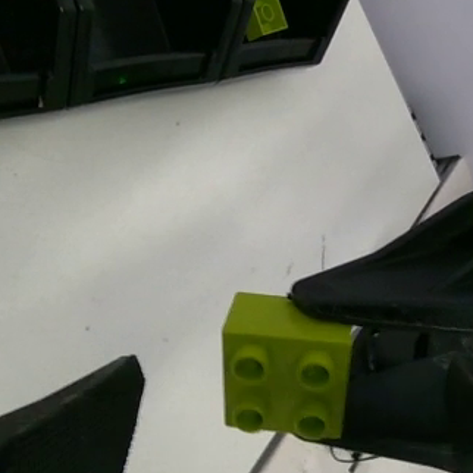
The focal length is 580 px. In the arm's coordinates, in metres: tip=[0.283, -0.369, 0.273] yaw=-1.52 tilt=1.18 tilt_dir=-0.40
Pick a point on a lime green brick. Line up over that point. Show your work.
Lime green brick: at (288, 360)
Spot straight below the gripper: (290, 367)
Gap right in the picture ≈ -0.008 m
Gap up in the picture ≈ 0.001 m
Picture right, in the arm's axes = (cos(yaw), sin(yaw)) = (cos(-1.52), sin(-1.52)) = (0.051, -0.999)
Picture up, in the arm's axes = (-sin(yaw), cos(yaw)) = (0.999, 0.051)
Move = gap right · picture right + gap up · picture up = -0.008 · (0.051, -0.999) + 0.001 · (0.999, 0.051) = (0.001, 0.008) m
Target = tip + move = (0.283, -0.369) + (0.001, 0.008) = (0.284, -0.361) m
Length of the move = √(0.001² + 0.008²) = 0.008 m
Lined up before the move (within 0.02 m)? 0.008 < 0.02, so yes
